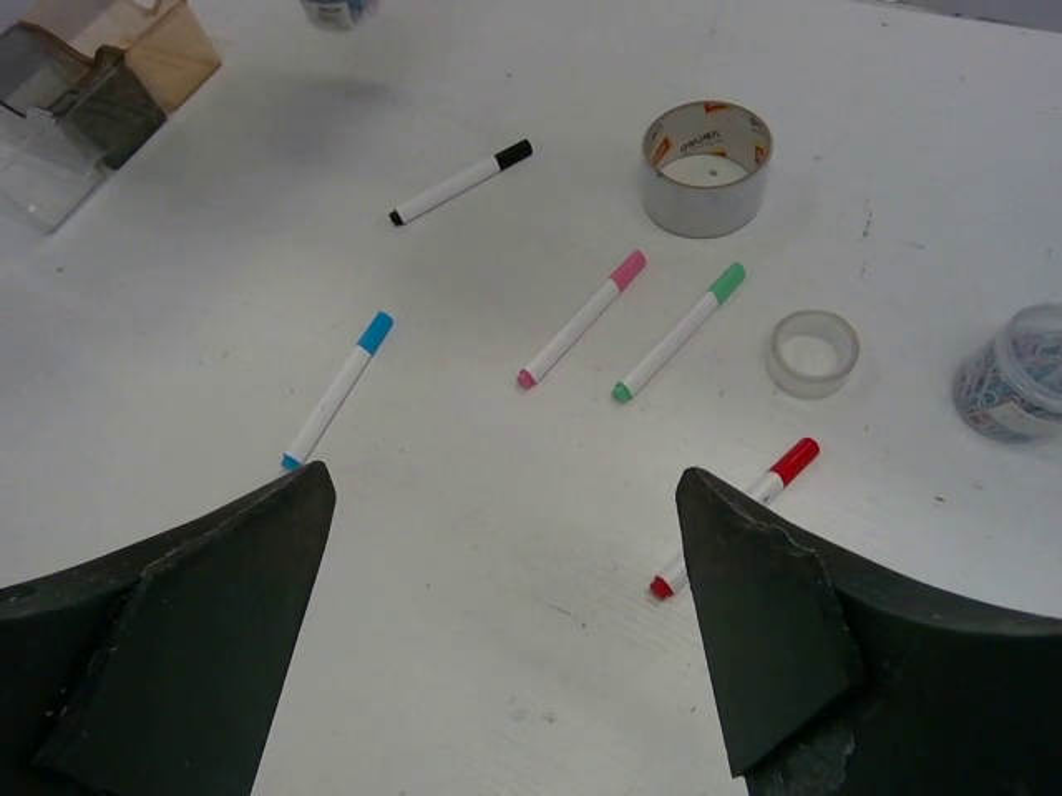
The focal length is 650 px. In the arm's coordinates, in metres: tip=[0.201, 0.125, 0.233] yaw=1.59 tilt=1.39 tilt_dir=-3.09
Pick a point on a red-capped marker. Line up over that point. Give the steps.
Red-capped marker: pixel (787, 466)
Going straight down, the gripper lands at: (588, 638)
Error right in the image ≈ 0.113 m
Error up in the image ≈ 0.087 m
Image right, in the arm's axes = (cos(yaw), sin(yaw)) = (cos(1.59), sin(1.59)) = (-0.019, 1.000)
Image up, in the arm's axes = (-sin(yaw), cos(yaw)) = (-1.000, -0.019)
Move = error right · image right + error up · image up = 0.113 · (-0.019, 1.000) + 0.087 · (-1.000, -0.019) = (-0.089, 0.111) m
Target = tip + move = (0.201, 0.125) + (-0.089, 0.111) = (0.112, 0.236) m
Distance to move = √((-0.089)² + 0.111²) = 0.142 m
Lined up to begin with (within 0.02 m)? 0.142 ≥ 0.02, so no
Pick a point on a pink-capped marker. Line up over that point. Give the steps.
Pink-capped marker: pixel (579, 320)
Going straight down, the gripper lands at: (588, 638)
Error right in the image ≈ 0.002 m
Error up in the image ≈ 0.194 m
Image right, in the arm's axes = (cos(yaw), sin(yaw)) = (cos(1.59), sin(1.59)) = (-0.019, 1.000)
Image up, in the arm's axes = (-sin(yaw), cos(yaw)) = (-1.000, -0.019)
Move = error right · image right + error up · image up = 0.002 · (-0.019, 1.000) + 0.194 · (-1.000, -0.019) = (-0.194, -0.002) m
Target = tip + move = (0.201, 0.125) + (-0.194, -0.002) = (0.007, 0.123) m
Distance to move = √((-0.194)² + (-0.002)²) = 0.194 m
Lined up to begin with (within 0.02 m)? 0.194 ≥ 0.02, so no
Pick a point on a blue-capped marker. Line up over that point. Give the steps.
Blue-capped marker: pixel (339, 392)
Going straight down, the gripper lands at: (588, 638)
Error right in the image ≈ -0.160 m
Error up in the image ≈ 0.157 m
Image right, in the arm's axes = (cos(yaw), sin(yaw)) = (cos(1.59), sin(1.59)) = (-0.019, 1.000)
Image up, in the arm's axes = (-sin(yaw), cos(yaw)) = (-1.000, -0.019)
Move = error right · image right + error up · image up = -0.160 · (-0.019, 1.000) + 0.157 · (-1.000, -0.019) = (-0.154, -0.163) m
Target = tip + move = (0.201, 0.125) + (-0.154, -0.163) = (0.047, -0.038) m
Distance to move = √((-0.154)² + (-0.163)²) = 0.224 m
Lined up to begin with (within 0.02 m)? 0.224 ≥ 0.02, so no
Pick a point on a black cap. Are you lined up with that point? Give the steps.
Black cap: pixel (515, 155)
Going straight down, the gripper lands at: (588, 638)
Error right in the image ≈ -0.044 m
Error up in the image ≈ 0.354 m
Image right, in the arm's axes = (cos(yaw), sin(yaw)) = (cos(1.59), sin(1.59)) = (-0.019, 1.000)
Image up, in the arm's axes = (-sin(yaw), cos(yaw)) = (-1.000, -0.019)
Move = error right · image right + error up · image up = -0.044 · (-0.019, 1.000) + 0.354 · (-1.000, -0.019) = (-0.353, -0.051) m
Target = tip + move = (0.201, 0.125) + (-0.353, -0.051) = (-0.152, 0.074) m
Distance to move = √((-0.353)² + (-0.051)²) = 0.357 m
Lined up (within 0.02 m)? 0.357 ≥ 0.02, so no
